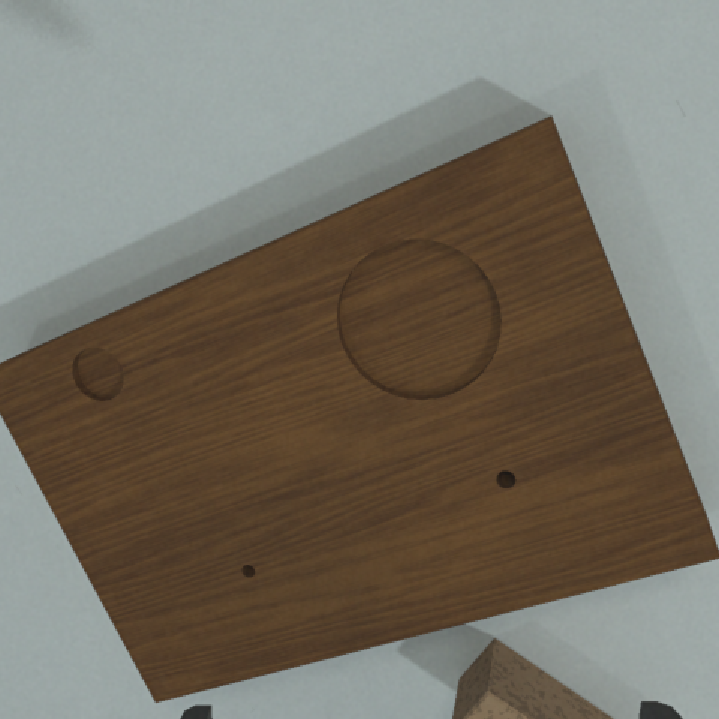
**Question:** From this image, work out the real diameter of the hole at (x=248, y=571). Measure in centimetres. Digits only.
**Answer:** 0.5

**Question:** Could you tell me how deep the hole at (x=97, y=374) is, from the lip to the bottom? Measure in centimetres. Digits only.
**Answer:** 0.4

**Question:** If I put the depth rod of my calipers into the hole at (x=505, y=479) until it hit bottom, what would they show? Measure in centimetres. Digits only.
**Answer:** 1.1

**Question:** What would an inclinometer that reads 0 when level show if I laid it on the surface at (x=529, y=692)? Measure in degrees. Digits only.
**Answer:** 90

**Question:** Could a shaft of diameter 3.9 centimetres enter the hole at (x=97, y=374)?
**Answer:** No.

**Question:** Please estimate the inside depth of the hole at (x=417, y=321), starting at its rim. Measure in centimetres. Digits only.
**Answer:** 0.4

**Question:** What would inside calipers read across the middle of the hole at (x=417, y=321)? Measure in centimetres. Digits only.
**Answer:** 4.9

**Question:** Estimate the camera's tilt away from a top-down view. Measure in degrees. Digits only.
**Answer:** 21

